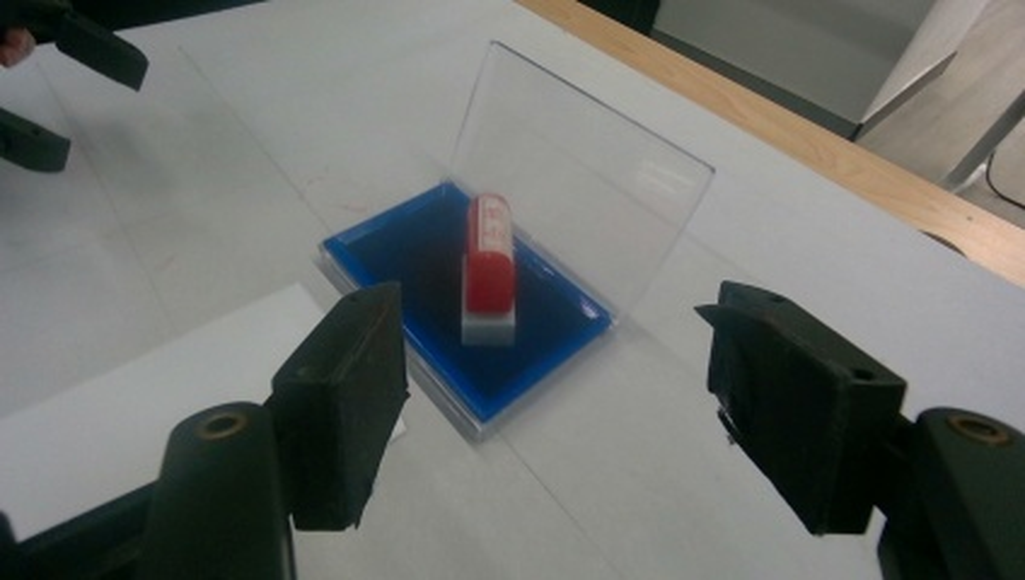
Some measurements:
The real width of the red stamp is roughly 0.9 inches.
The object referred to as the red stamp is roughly 2.6 inches long.
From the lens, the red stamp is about 8.3 inches away.
